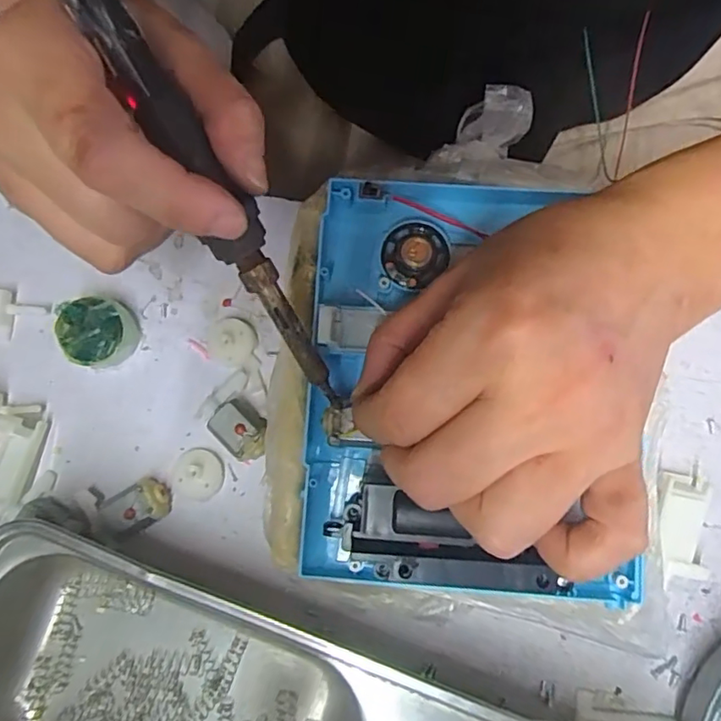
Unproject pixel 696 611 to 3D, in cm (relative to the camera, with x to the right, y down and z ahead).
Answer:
(15.0, 11.2, 25.1)

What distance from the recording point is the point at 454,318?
0.530ft

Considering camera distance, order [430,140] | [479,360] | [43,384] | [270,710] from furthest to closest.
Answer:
[430,140]
[43,384]
[270,710]
[479,360]

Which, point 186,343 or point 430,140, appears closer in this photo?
point 186,343

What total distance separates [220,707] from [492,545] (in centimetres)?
15.9

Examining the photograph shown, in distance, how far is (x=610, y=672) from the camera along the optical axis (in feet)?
0.809

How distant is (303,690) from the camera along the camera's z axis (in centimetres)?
24.1

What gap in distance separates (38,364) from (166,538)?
0.351 feet

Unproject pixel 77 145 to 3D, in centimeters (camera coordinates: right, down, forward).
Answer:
(-7.4, -5.6, 14.8)

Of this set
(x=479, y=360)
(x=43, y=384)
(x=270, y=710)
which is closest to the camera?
(x=479, y=360)

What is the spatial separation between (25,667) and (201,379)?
14.4 centimetres

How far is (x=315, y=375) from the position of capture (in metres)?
0.210

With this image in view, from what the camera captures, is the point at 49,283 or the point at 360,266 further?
the point at 49,283

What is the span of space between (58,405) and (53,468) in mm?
30

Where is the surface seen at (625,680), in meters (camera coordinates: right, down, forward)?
(0.116, 0.140, 0.246)

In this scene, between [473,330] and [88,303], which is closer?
[473,330]

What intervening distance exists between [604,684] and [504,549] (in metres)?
0.135

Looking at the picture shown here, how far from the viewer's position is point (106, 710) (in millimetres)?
246

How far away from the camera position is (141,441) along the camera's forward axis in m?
0.269

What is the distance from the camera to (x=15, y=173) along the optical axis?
0.179m

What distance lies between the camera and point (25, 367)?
27.6cm

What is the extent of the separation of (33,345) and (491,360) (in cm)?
23.3

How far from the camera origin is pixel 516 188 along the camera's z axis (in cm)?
24.1
